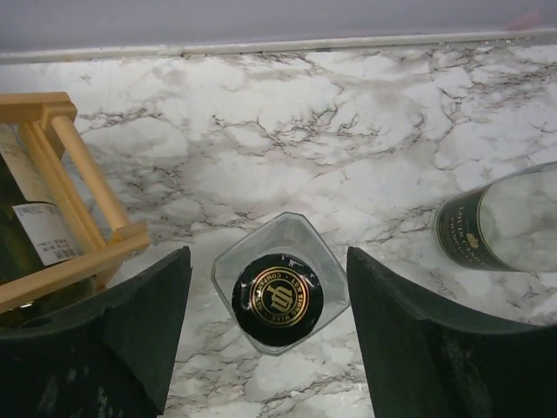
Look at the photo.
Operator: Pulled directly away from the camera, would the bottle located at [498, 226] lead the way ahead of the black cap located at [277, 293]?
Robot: yes
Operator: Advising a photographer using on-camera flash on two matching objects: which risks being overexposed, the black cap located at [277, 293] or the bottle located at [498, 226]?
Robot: the black cap
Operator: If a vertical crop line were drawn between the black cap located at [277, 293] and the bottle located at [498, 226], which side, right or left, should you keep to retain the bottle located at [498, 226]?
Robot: right
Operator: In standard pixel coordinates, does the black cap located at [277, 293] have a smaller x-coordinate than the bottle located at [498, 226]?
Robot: yes
